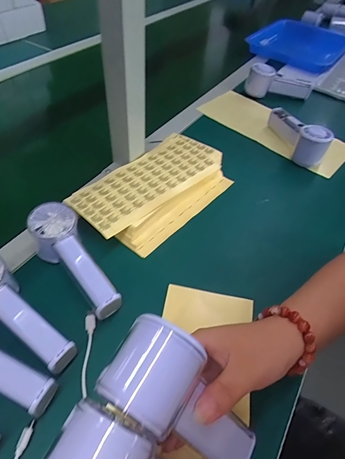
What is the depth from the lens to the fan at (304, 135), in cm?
58.7
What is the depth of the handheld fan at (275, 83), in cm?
71.5
